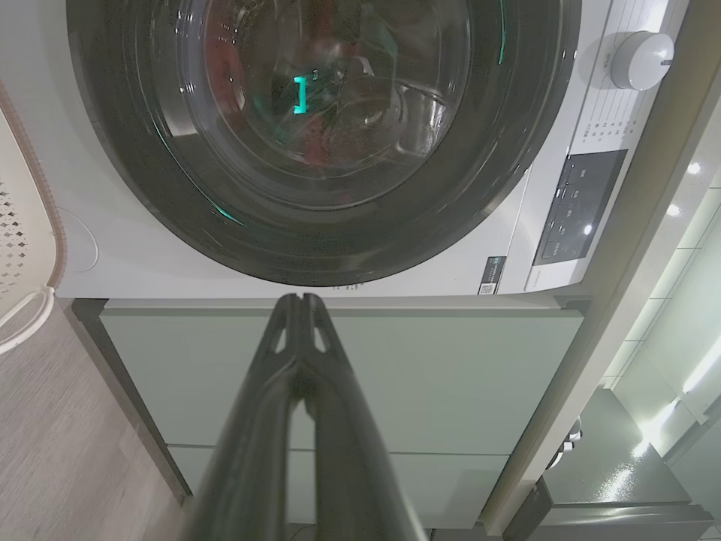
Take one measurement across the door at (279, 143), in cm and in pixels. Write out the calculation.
Real size ≈ 47.8 cm
Opposite edges: (101, 143), (543, 143)
Size in pixels = 543 − 101 = 442 px
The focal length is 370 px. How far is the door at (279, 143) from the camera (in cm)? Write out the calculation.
Depth = focal length × real size / size in pixels = 370 × 47.8 / 442 = 40.0 cm
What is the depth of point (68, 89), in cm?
41.4
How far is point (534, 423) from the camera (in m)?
0.725
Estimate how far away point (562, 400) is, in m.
0.634
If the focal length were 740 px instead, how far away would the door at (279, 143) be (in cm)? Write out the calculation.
Depth = focal length × real size / size in pixels = 740 × 47.8 / 442 = 80.0 cm
